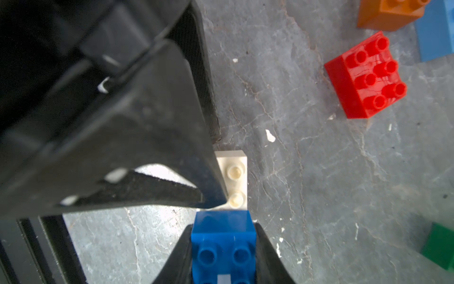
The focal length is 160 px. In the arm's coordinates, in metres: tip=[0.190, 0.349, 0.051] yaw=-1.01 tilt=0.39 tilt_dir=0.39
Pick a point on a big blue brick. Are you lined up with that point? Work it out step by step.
Big blue brick: pixel (223, 235)
Spot straight below the gripper: (223, 232)
Gap right in the image ≈ -0.002 m
Gap up in the image ≈ 0.010 m
Image right, in the arm's axes = (cos(yaw), sin(yaw)) = (cos(-1.01), sin(-1.01)) = (0.532, -0.847)
Image up, in the arm's axes = (-sin(yaw), cos(yaw)) = (0.847, 0.532)
Move = gap right × image right + gap up × image up = -0.002 × (0.532, -0.847) + 0.010 × (0.847, 0.532) = (0.007, 0.007) m
New position = tip + move = (0.190, 0.349) + (0.007, 0.007) = (0.197, 0.356) m
Length of the move = √(0.007² + 0.007²) = 0.010 m
Lined up (within 0.02 m)? 0.010 < 0.02, so yes
